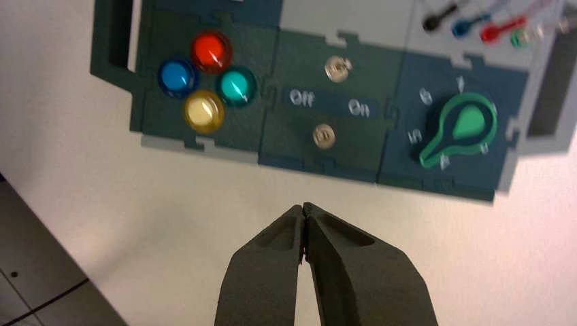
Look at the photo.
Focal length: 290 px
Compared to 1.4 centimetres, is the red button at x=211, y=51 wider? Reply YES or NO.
YES
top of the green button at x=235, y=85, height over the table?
Its top is 9.4 centimetres up.
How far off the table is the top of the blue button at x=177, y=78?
It reaches 9.3 centimetres.
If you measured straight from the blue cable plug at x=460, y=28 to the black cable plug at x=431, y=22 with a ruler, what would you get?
~2.3 centimetres
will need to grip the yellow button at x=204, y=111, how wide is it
Probably around 3.2 centimetres.
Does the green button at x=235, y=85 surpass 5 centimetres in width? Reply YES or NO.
NO
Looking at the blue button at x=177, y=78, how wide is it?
Somewhere near 2.9 centimetres.
